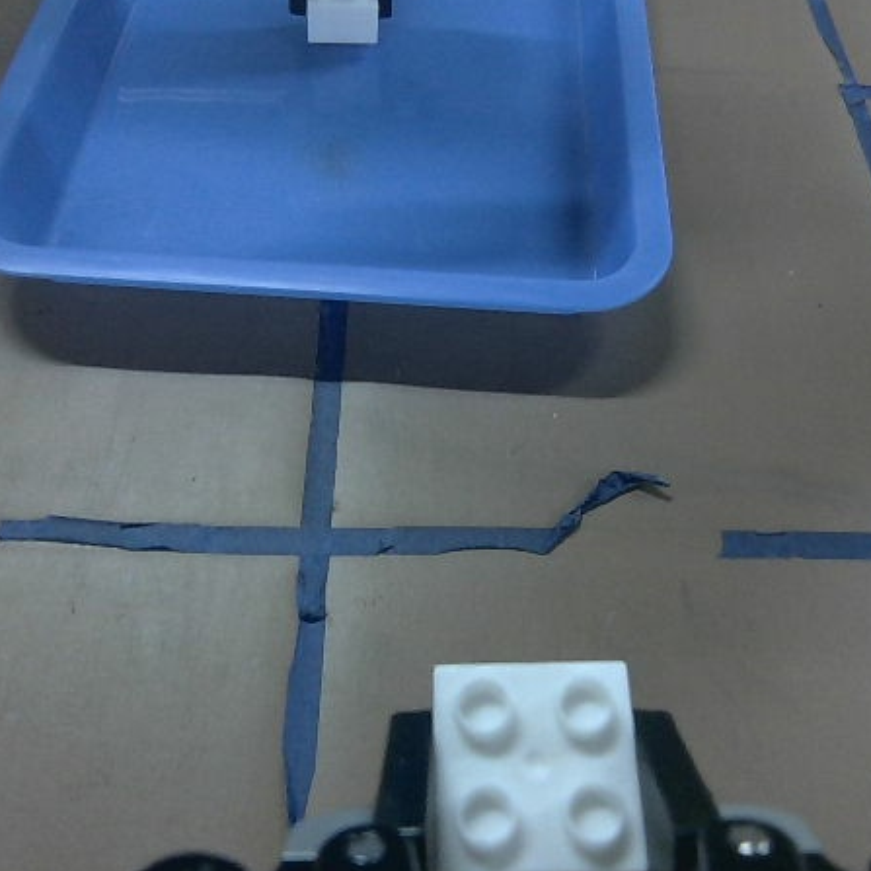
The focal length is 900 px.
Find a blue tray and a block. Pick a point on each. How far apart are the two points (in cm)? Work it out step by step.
Blue tray: pixel (466, 160), depth: about 39.7 cm
Block: pixel (534, 749), depth: about 14.0 cm
Difference across the image: about 17.0 cm
Depth difference = 39.7 - 14.0 = 25.7 cm
Distance = sqrt(difference across the image^2 + depth difference^2) = sqrt(17.0^2 + 25.7^2) = 30.8 cm
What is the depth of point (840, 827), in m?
0.256
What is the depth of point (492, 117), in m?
0.414
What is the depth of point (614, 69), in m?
0.396
